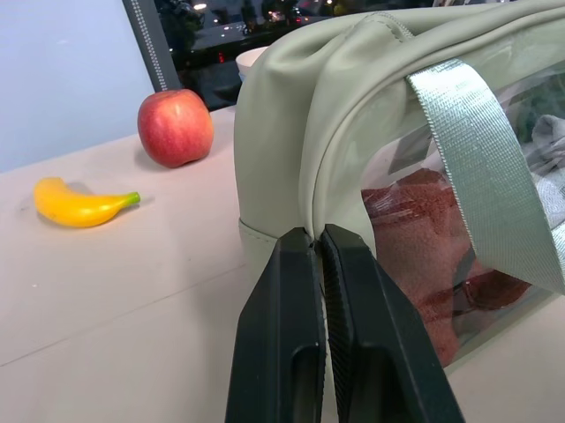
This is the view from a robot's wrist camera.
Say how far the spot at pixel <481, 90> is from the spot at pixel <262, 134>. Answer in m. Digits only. 0.068
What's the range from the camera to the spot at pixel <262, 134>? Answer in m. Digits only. 0.118
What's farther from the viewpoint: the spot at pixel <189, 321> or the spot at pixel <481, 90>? spot at pixel <189, 321>
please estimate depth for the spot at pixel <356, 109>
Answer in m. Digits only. 0.096
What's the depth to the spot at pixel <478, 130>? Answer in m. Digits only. 0.103
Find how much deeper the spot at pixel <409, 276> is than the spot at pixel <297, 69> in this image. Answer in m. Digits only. 0.046
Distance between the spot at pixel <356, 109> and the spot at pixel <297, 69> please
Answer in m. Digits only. 0.024
